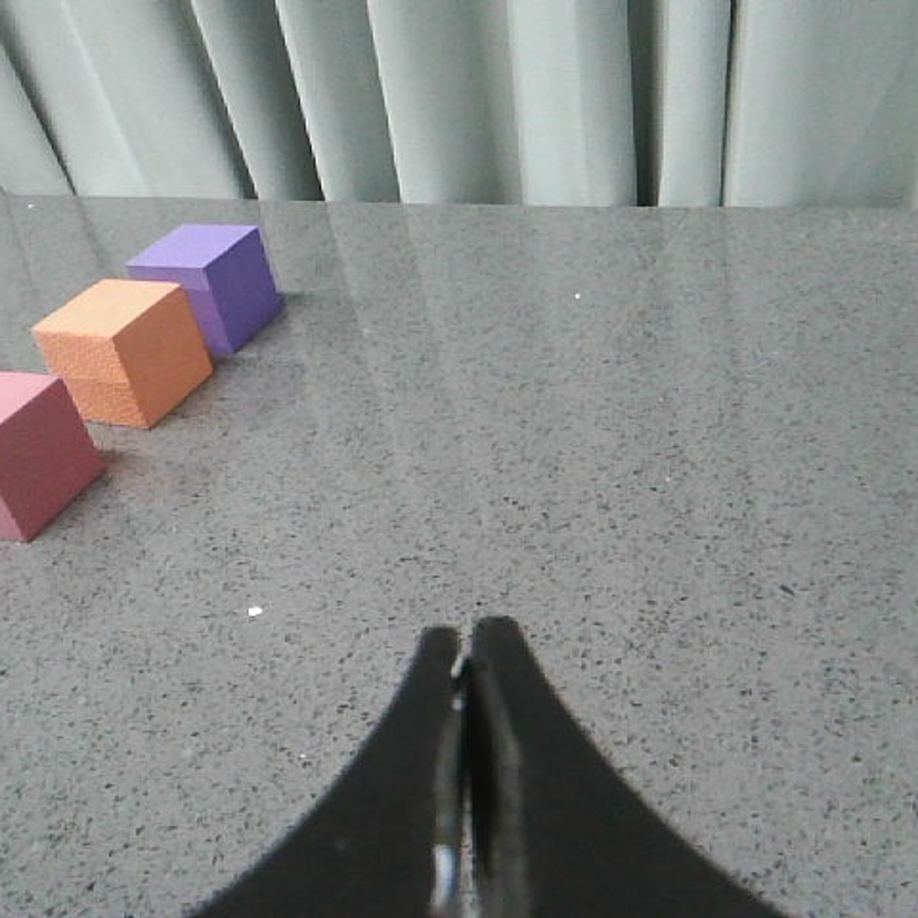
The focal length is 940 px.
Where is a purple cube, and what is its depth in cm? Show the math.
Pixel: (218, 262)
Opposite edges: (174, 230), (260, 328)
Apparent size = sqrt((260 - 174)^2 + (328 - 230)^2) = 130 px
Physical size: about 8.2 cm
Distance from the camera = focal length * physical size / apparent size = 940 * 8.2 / 130 = 59.3 cm
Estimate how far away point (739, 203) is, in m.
0.66
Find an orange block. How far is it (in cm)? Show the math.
Pixel: (125, 343)
Opposite edges: (90, 289), (170, 408)
Apparent size = sqrt((170 - 90)^2 + (408 - 289)^2) = 143 px
Physical size: about 8.2 cm
Distance from the camera = focal length * physical size / apparent size = 940 * 8.2 / 143 = 53.9 cm
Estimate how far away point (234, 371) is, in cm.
56.7
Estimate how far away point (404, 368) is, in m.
0.54
